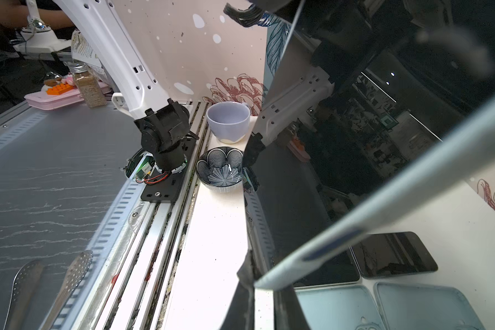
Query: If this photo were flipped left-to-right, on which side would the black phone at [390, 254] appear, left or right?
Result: left
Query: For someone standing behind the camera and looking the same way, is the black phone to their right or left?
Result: right
